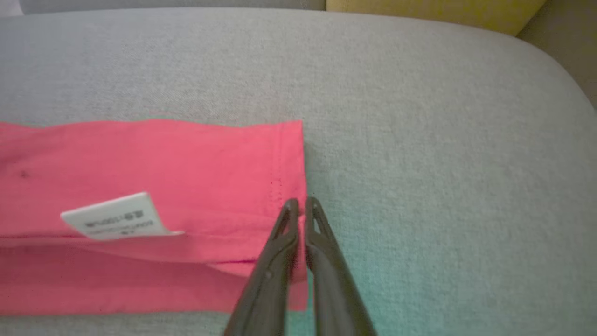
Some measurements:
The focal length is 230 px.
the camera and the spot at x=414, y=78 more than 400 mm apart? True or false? False
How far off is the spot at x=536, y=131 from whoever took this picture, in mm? 181 mm.
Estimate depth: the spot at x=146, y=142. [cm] Looks like 15.2 cm.
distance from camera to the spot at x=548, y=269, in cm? Its depth is about 13.8 cm.
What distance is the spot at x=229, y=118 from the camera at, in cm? 17.2 cm from the camera.
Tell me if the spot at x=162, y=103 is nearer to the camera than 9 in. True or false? True
